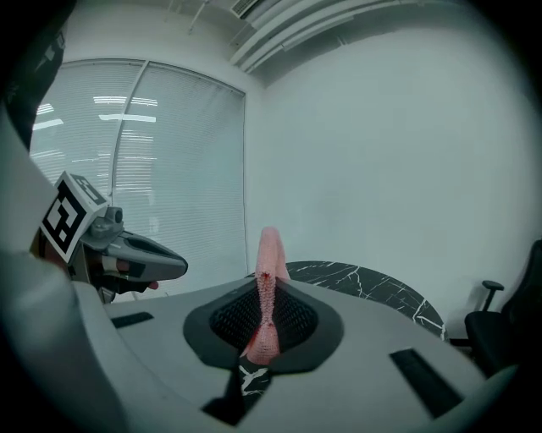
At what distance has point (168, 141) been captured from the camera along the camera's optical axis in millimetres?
742

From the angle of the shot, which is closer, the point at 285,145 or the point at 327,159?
the point at 327,159

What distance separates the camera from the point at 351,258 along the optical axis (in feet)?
2.644

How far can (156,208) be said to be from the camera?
2.366 ft

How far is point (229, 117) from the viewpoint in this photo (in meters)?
1.058

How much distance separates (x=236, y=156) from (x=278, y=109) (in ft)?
2.081

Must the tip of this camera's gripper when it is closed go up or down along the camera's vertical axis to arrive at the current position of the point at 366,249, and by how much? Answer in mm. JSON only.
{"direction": "down", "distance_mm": 184}

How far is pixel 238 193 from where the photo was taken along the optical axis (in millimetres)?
1204

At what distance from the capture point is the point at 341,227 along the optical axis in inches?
33.12

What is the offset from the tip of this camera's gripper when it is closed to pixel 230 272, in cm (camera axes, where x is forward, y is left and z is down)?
(103.7, 38.8, 51.2)

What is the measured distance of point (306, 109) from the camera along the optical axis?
0.902 metres

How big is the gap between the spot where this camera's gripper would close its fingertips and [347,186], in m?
0.908

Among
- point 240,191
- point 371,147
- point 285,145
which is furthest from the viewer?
point 240,191

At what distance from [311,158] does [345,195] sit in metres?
0.387

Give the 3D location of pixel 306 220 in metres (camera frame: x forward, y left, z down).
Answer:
(0.993, -0.275, 0.046)

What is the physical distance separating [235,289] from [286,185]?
3.400 feet

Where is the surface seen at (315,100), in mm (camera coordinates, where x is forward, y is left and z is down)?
(847, -377, -986)

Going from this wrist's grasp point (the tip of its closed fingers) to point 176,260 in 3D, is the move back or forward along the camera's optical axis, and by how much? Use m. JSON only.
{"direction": "forward", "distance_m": 0.029}

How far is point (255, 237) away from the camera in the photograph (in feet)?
4.118

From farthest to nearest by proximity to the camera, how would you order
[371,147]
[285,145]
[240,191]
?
[240,191] > [285,145] > [371,147]

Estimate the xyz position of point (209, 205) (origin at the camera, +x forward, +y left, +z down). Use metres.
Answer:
(1.011, 0.521, -0.080)

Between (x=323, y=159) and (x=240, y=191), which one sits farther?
(x=240, y=191)

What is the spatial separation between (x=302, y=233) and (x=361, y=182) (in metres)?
0.580

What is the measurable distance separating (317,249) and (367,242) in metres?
0.369

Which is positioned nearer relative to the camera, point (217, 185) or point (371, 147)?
point (371, 147)

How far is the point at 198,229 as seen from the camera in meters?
0.942

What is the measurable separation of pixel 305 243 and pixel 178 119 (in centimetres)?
146.9
